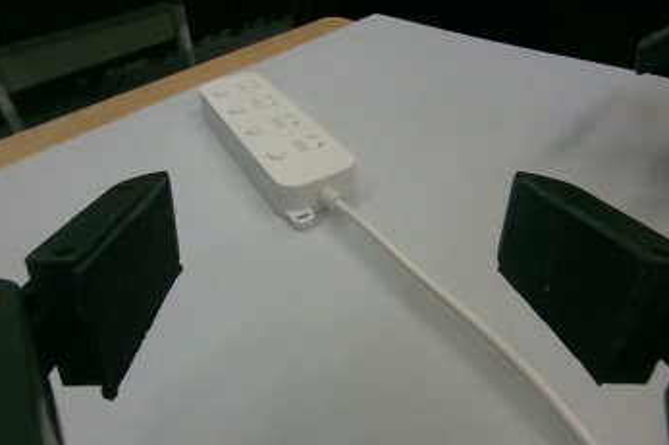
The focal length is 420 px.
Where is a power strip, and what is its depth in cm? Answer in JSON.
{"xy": [294, 160], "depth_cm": 32.2}
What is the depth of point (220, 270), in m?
0.28
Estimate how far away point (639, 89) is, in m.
0.46
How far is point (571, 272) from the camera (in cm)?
8.1
